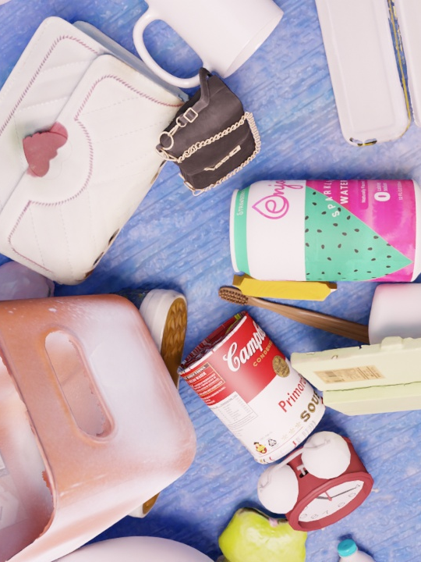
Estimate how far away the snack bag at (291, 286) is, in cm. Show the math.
Opposite edges: (232, 283), (334, 291)
Real size across the line of sight: about 9.7 cm
Size in pixels = sqrt((334 - 232)^2 + (291 - 283)^2) = 102 px
Focal length: about 720 px
Distance from the camera = focal length * real size / size in pixels = 720 * 9.7 / 102 = 68.5 cm
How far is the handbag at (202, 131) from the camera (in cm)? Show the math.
Opposite edges: (198, 75), (260, 148)
Real size across the line of sight: about 8.0 cm
Size in pixels = sqrt((260 - 198)^2 + (148 - 75)^2) = 96 px
Distance from the camera = focal length * real size / size in pixels = 720 * 8.0 / 96 = 60.0 cm
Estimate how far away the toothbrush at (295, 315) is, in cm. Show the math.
Opposite edges: (219, 289), (368, 335)
Real size across the line of sight: about 15.0 cm
Size in pixels = sqrt((368 - 219)^2 + (335 - 289)^2) = 156 px
Distance from the camera = focal length * real size / size in pixels = 720 * 15.0 / 156 = 69.2 cm
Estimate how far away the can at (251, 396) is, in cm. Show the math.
Opposite edges: (207, 336), (300, 443)
Real size across the line of sight: about 13.3 cm
Size in pixels = sqrt((300 - 207)^2 + (443 - 336)^2) = 142 px
Distance from the camera = focal length * real size / size in pixels = 720 * 13.3 / 142 = 67.4 cm
